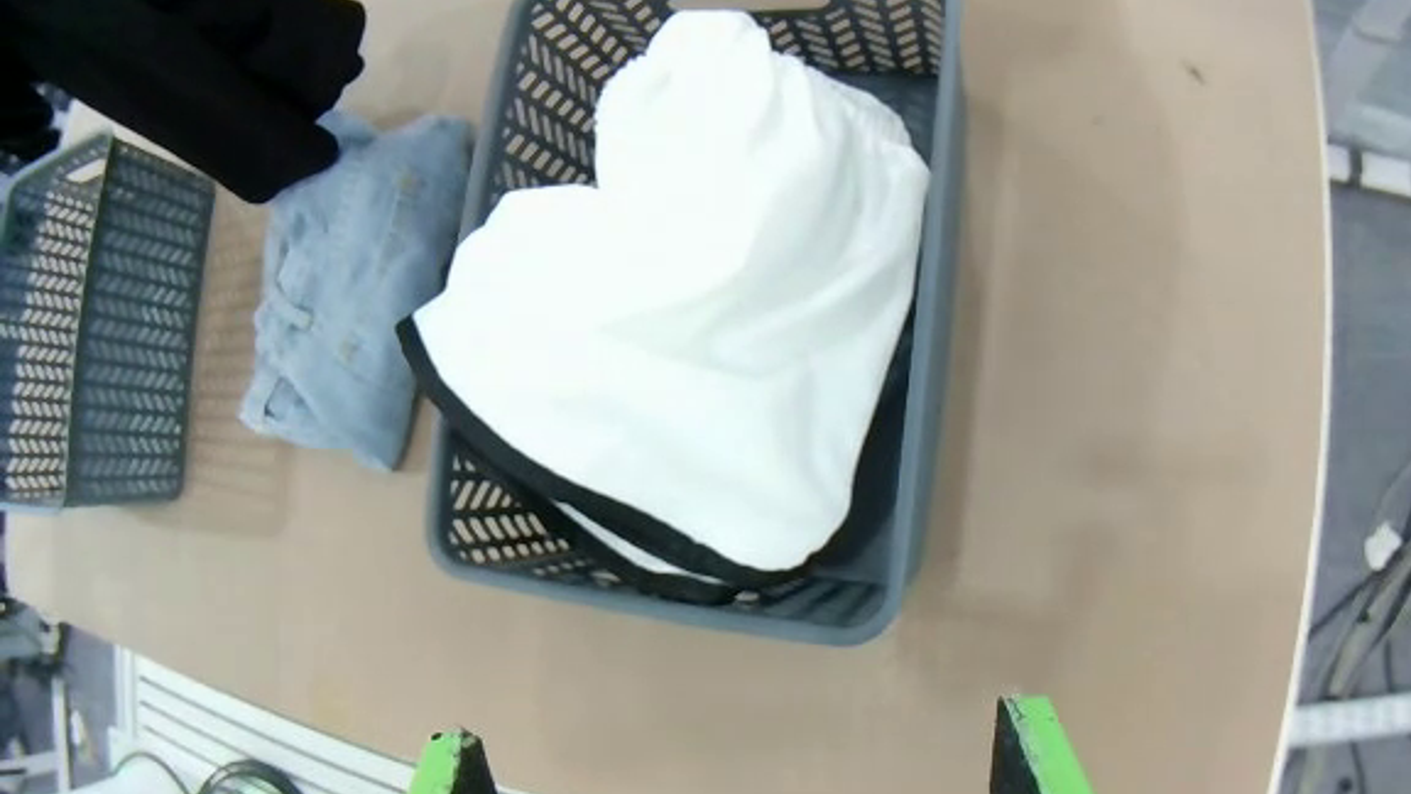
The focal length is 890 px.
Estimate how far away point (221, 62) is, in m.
0.375
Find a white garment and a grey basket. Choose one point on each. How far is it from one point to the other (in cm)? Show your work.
White garment: pixel (672, 329), depth ≈ 33.1 cm
Grey basket: pixel (106, 224), depth ≈ 51.2 cm
Difference in the image plane ≈ 49.4 cm
Depth difference = 51.2 - 33.1 = 18.1 cm
Straight-line distance = sqrt(difference in the image plane^2 + depth difference^2) = sqrt(49.4^2 + 18.1^2) = 52.6 cm
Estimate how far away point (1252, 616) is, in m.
0.405
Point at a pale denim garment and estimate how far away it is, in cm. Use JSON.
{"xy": [361, 236], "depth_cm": 49.4}
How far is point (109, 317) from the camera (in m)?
0.530
